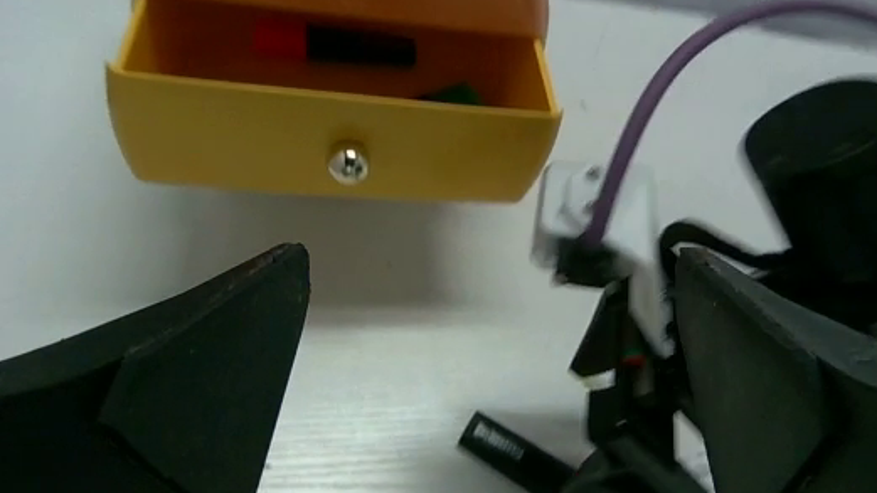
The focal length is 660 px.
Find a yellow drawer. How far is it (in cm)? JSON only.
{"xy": [209, 111], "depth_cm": 31.6}
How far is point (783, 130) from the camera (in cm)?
23.5
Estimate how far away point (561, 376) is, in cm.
45.5
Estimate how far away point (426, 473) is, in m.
0.39
